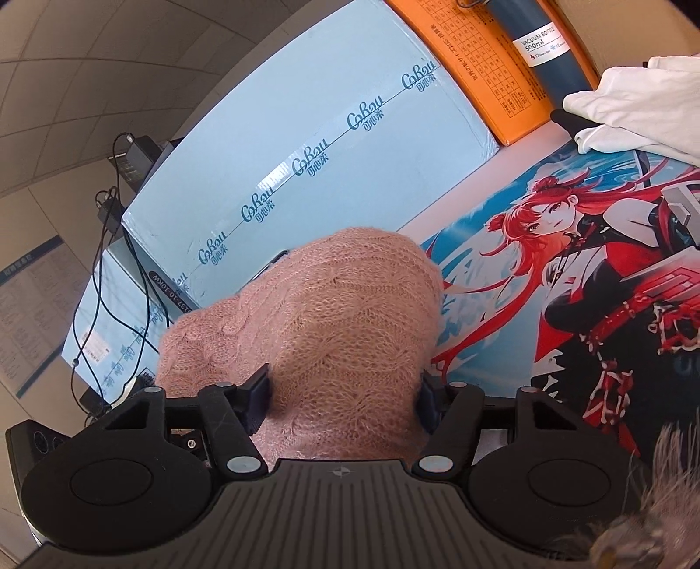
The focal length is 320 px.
- Determine the additional camera distance of pixel 184,139 over the printed mat at 568,244. I need it in metres.
- 0.190 m.
- What's the camera depth reading for pixel 369,55 (metres)?
- 0.317 m.
- Give me the depth of pixel 171,249. I need it in metres.
- 0.405 m.
- distance from camera to pixel 194,278 (metres)?
- 0.423 m.
